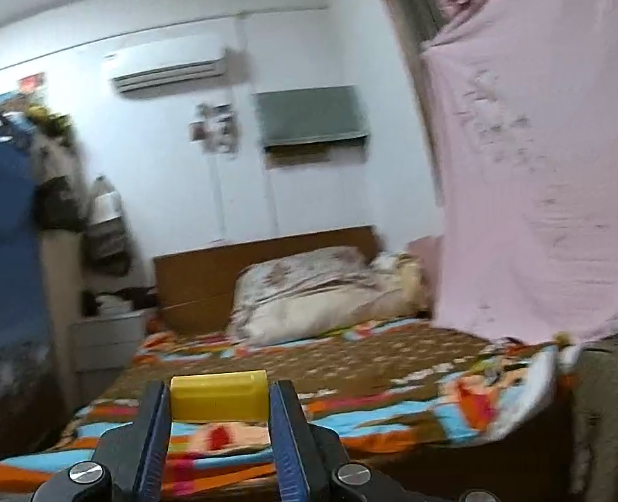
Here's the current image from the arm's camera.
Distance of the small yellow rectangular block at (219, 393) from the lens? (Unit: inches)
That's 4.7in.

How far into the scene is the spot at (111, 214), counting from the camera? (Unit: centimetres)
I'd say 249.0cm.

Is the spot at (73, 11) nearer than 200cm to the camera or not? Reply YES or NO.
NO.

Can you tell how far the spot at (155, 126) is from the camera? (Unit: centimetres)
It's roughly 263.6cm from the lens.

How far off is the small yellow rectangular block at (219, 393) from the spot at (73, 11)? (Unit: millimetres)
The distance is about 3584mm.

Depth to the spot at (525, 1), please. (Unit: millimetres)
Roughly 1067mm.

